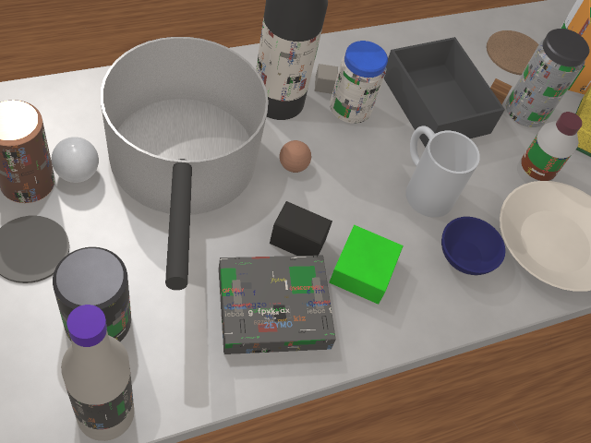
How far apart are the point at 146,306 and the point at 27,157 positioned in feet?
0.712

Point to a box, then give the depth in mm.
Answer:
(366,264), 890 mm

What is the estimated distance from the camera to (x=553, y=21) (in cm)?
124.6

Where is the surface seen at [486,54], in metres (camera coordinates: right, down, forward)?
(0.305, -0.266, 1.176)

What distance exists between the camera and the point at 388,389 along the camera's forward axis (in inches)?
64.77

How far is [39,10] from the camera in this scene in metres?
2.107

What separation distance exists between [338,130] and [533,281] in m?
0.335

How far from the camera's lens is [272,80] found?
0.978 m

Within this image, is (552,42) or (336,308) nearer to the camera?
(336,308)

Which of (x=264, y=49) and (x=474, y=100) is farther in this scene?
(x=474, y=100)

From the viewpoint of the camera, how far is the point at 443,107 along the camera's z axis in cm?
109.6

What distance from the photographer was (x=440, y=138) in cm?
94.6

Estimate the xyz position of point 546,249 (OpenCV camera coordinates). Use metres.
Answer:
(0.334, 0.038, 0.981)

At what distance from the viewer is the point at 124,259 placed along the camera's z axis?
0.885m

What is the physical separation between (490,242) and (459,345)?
5.96 inches

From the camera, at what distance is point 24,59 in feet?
6.566

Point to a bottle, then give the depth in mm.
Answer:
[97, 376], 639 mm

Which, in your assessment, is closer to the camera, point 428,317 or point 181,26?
point 428,317

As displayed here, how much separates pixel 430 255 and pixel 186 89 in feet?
1.316
